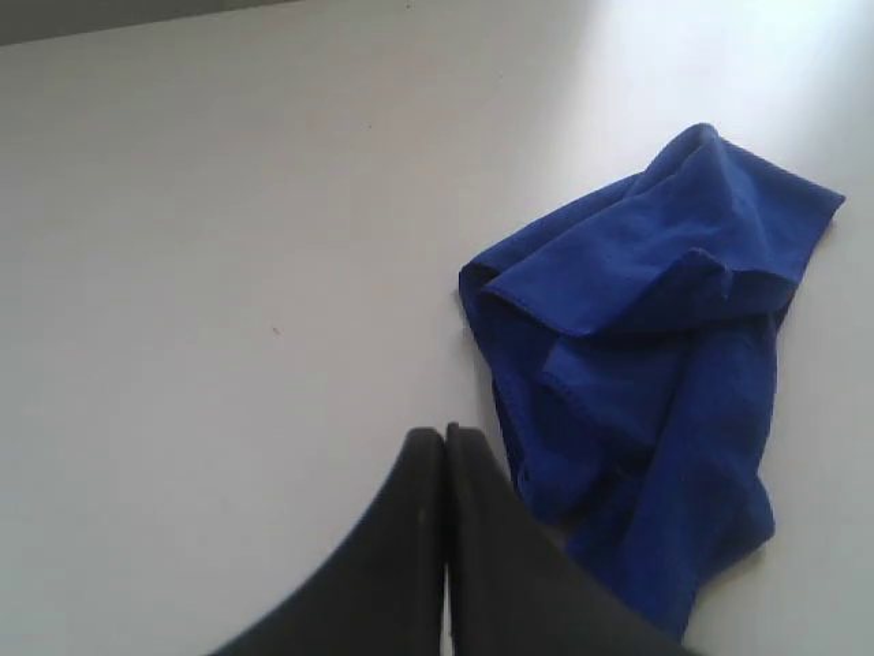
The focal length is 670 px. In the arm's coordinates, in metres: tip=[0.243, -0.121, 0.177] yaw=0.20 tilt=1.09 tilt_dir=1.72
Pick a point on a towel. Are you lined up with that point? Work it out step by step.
Towel: at (654, 342)
Spot straight below the gripper: below the image
Error right in the image ≈ 0.124 m
Error up in the image ≈ 0.151 m
Image right, in the arm's axes = (cos(yaw), sin(yaw)) = (cos(0.20), sin(0.20)) = (0.980, 0.199)
Image up, in the arm's axes = (-sin(yaw), cos(yaw)) = (-0.199, 0.980)
Move = error right × image right + error up × image up = 0.124 × (0.980, 0.199) + 0.151 × (-0.199, 0.980) = (0.091, 0.173) m
Target = tip + move = (0.243, -0.121) + (0.091, 0.173) = (0.334, 0.052) m
Length of the move = √(0.091² + 0.173²) = 0.195 m
Lined up (within 0.02 m)? 0.195 ≥ 0.02, so no
